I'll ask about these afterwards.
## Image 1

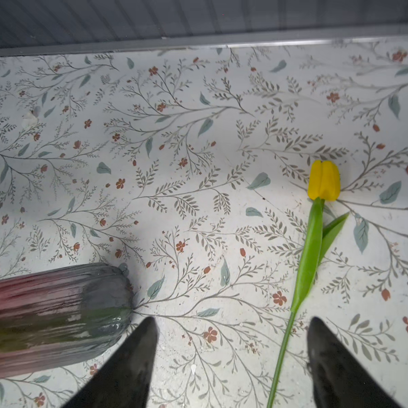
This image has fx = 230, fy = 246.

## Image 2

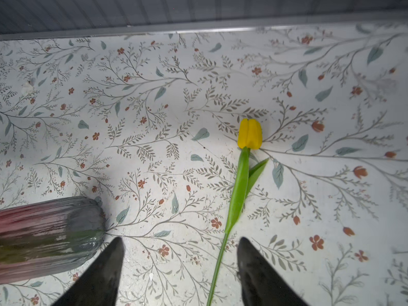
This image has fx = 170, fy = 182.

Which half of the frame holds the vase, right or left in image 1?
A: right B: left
B
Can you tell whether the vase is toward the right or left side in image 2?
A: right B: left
B
